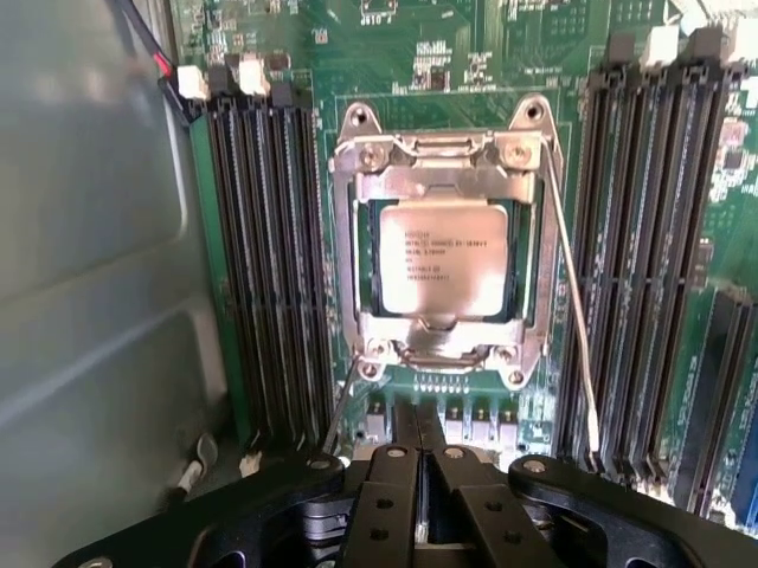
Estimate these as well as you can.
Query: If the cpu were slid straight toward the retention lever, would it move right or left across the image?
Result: right
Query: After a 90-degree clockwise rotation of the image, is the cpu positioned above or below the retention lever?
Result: above
